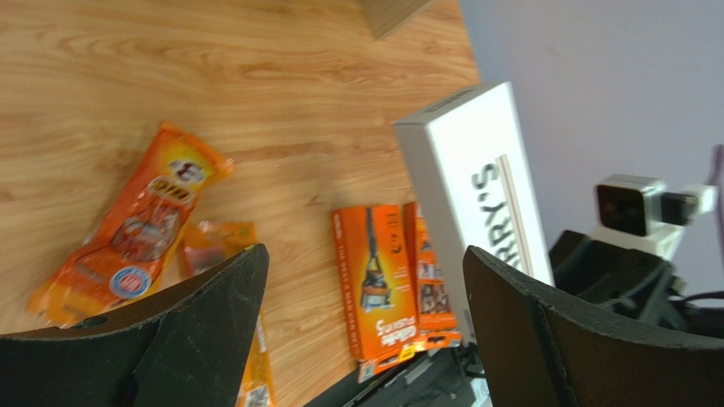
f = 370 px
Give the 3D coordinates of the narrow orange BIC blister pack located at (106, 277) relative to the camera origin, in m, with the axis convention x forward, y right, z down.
(0.265, -0.190, 0.052)
